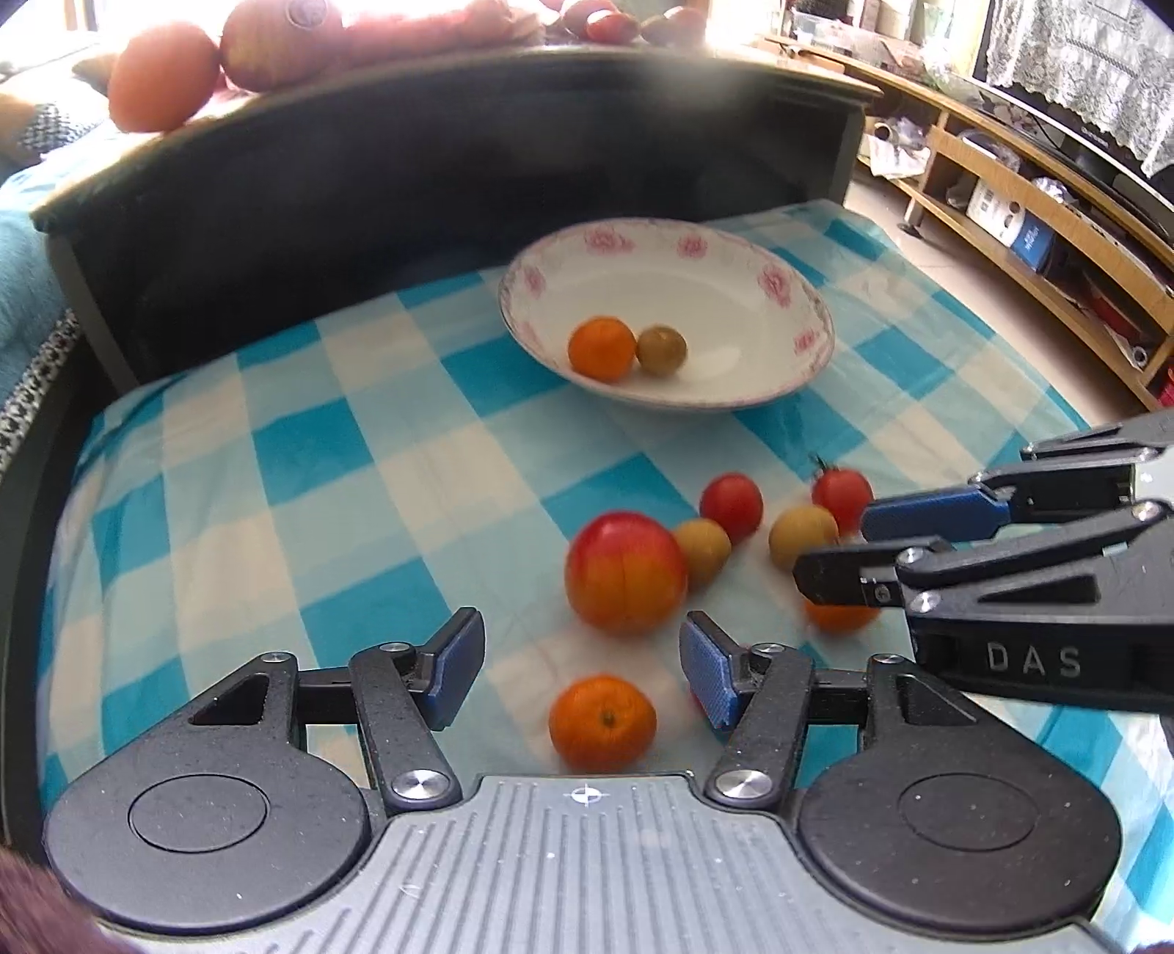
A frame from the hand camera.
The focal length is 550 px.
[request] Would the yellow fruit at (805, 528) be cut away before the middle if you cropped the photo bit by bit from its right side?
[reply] Yes
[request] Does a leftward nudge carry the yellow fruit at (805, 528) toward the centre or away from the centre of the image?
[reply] Toward the centre
